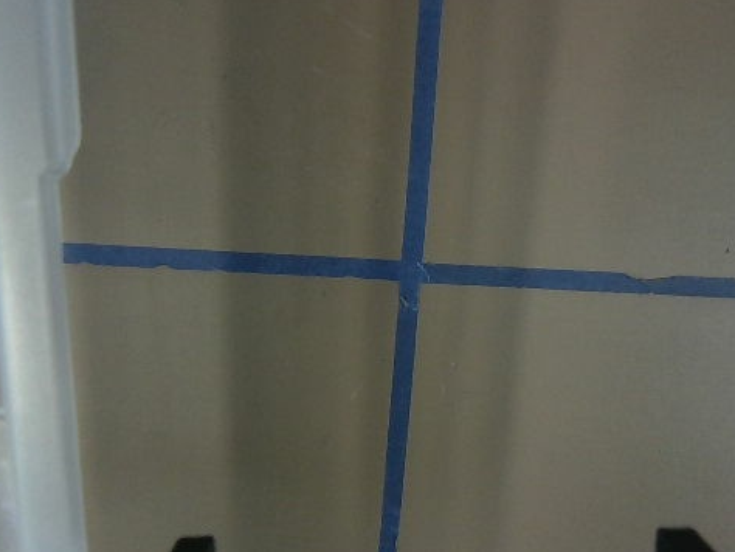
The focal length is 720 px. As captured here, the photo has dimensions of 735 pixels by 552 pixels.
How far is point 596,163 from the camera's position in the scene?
1.070 ft

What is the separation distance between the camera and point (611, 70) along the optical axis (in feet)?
1.03

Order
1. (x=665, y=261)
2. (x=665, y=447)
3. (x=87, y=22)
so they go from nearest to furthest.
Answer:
(x=87, y=22), (x=665, y=261), (x=665, y=447)

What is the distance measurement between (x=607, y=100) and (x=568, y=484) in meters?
0.19

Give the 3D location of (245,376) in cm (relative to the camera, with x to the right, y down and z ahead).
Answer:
(-5.9, 4.9, 35.1)

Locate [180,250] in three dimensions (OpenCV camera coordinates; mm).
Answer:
(-86, -12, 333)

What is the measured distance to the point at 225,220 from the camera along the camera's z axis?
1.083ft

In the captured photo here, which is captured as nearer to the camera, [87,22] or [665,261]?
[87,22]

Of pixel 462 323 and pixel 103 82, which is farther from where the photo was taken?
pixel 462 323

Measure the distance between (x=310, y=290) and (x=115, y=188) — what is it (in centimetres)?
9.9

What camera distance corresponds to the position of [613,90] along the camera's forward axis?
317 millimetres

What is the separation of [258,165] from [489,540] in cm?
22.8

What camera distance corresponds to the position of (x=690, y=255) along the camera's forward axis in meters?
0.34

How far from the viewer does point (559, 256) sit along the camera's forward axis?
0.34 metres

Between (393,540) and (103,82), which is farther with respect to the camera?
(393,540)

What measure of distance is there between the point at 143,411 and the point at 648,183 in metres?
0.26

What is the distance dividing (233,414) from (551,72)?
8.63 inches

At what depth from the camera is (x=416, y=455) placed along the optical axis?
1.198 feet

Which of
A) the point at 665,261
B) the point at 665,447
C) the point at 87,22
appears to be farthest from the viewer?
the point at 665,447

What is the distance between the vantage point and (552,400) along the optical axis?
358 mm

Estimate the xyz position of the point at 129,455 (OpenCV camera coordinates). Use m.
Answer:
(-0.119, 0.090, 0.362)

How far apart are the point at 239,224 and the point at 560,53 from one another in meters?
0.16

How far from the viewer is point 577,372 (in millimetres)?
354
